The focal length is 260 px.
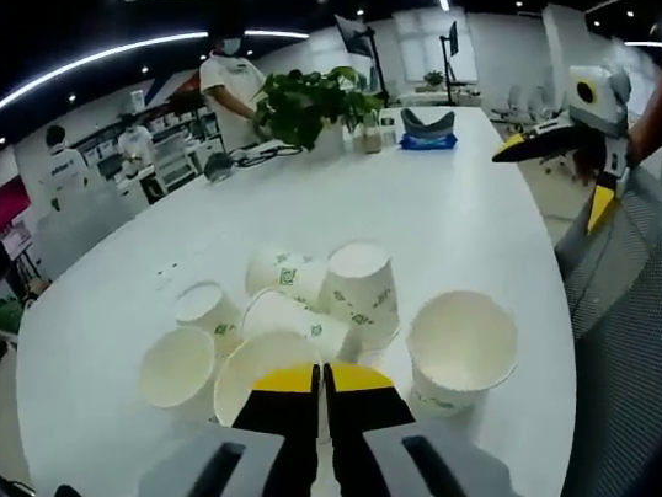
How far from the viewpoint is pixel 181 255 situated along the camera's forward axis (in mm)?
464

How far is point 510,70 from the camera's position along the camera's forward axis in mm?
3243

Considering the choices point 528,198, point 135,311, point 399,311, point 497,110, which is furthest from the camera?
point 497,110

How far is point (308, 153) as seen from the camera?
913mm

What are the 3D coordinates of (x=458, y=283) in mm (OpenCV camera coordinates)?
(149, 41, 276)

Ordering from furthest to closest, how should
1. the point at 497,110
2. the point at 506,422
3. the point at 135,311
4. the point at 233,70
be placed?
the point at 497,110
the point at 233,70
the point at 135,311
the point at 506,422

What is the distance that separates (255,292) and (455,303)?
197 millimetres

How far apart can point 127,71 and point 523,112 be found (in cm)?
706.6

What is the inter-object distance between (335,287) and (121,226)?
982mm

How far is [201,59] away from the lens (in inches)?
165.76

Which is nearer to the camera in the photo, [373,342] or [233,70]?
[373,342]

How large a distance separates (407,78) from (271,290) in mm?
5718

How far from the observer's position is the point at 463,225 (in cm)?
36.3

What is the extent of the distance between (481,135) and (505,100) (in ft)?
15.594

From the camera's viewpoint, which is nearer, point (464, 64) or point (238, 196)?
point (238, 196)

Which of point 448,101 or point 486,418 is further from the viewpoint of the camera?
point 448,101

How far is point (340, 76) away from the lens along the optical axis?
666 mm

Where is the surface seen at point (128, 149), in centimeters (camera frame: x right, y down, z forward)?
(-283.8, -138.1, 264.3)

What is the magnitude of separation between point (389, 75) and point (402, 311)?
18.885ft

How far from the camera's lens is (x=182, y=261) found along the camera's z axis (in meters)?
0.443

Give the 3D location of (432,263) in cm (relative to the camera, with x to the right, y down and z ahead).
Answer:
(12.9, 2.0, 31.4)

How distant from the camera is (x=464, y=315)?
0.151 meters

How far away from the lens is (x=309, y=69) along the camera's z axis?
4.807 m
